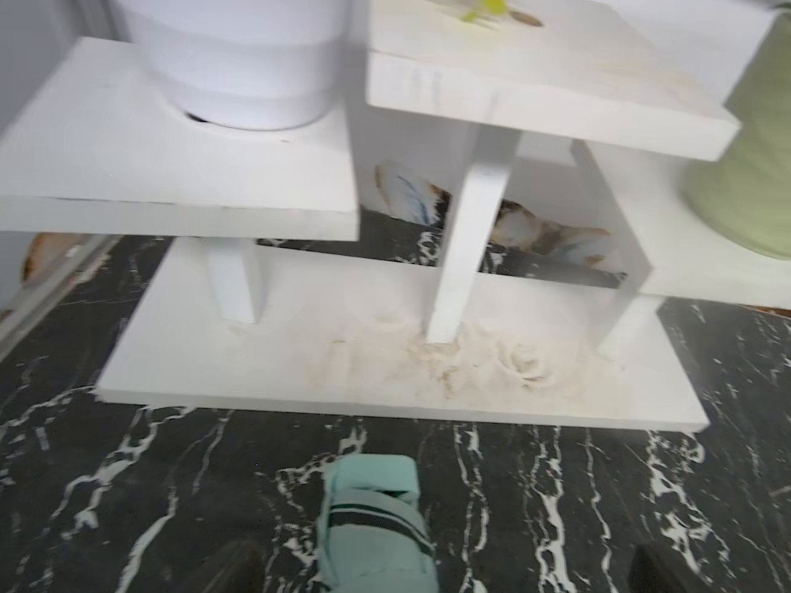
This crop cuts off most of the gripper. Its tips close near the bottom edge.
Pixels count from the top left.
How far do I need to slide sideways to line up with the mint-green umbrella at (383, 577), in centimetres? 3.2 centimetres to the left.
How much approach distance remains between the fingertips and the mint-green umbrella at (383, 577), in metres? 0.067 metres.
